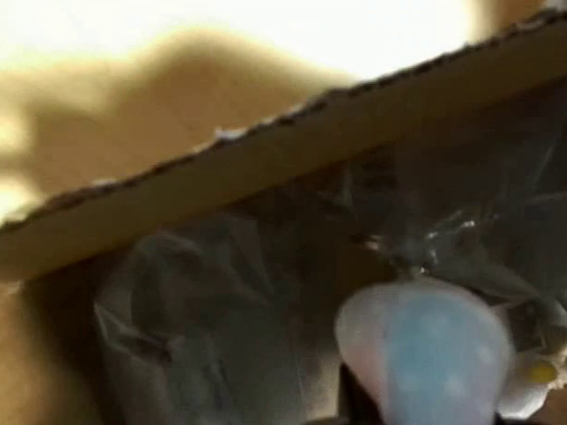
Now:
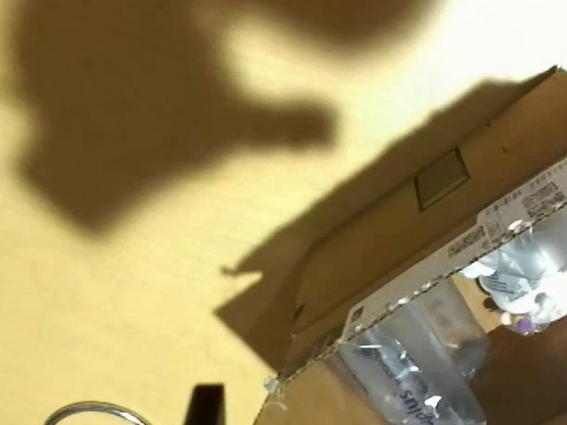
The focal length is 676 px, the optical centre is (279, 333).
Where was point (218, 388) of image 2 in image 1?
moved
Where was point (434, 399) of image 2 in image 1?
out of view
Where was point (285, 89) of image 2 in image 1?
out of view
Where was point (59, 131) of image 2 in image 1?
out of view
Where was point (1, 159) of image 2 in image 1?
out of view
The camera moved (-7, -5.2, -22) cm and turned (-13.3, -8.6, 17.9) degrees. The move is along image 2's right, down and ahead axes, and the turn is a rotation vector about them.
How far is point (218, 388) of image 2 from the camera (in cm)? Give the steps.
Match in image 1: it moved, so can't triangulate
Depth by eye: about 14.8 cm
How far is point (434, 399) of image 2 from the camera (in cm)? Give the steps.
Match in image 1: out of view, so can't triangulate
Depth by eye: about 46.5 cm
